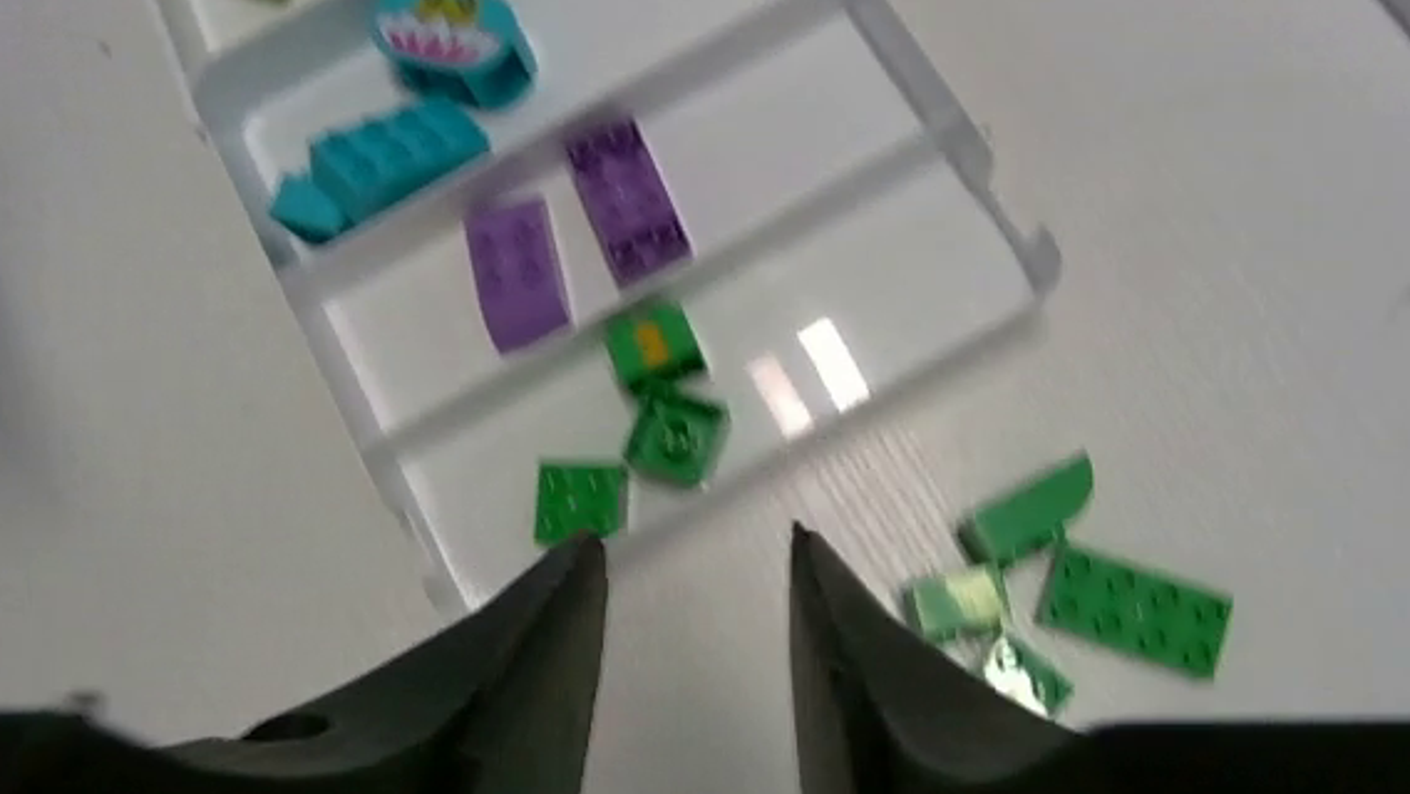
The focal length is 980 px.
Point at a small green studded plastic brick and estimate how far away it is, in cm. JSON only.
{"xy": [1143, 614], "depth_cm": 34.9}
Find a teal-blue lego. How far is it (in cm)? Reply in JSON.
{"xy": [304, 207], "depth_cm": 38.6}
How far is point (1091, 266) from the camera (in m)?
0.387
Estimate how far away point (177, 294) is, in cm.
42.4
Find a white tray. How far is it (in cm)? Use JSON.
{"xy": [691, 1], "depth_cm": 42.4}
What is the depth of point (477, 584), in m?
0.381
